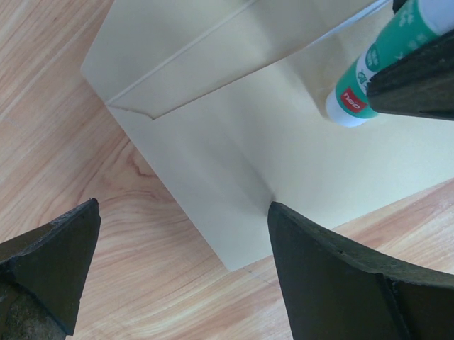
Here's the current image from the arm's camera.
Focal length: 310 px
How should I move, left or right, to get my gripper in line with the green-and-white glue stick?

right

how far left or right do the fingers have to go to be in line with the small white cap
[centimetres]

right 6.1

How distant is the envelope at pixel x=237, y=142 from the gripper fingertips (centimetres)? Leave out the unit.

4.1

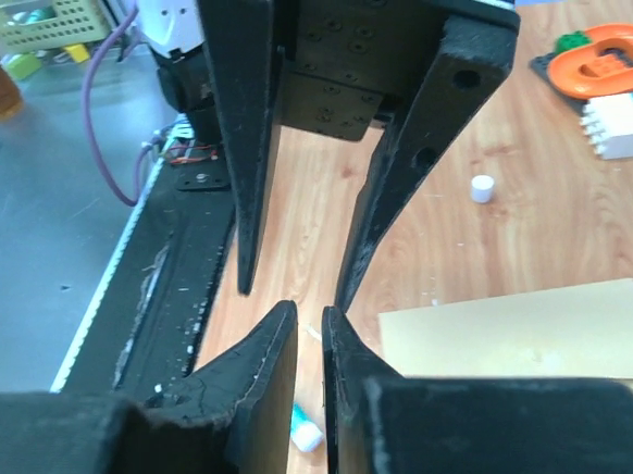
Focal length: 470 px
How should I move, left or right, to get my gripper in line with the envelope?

right

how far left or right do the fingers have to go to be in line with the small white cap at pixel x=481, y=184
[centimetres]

right 15.8

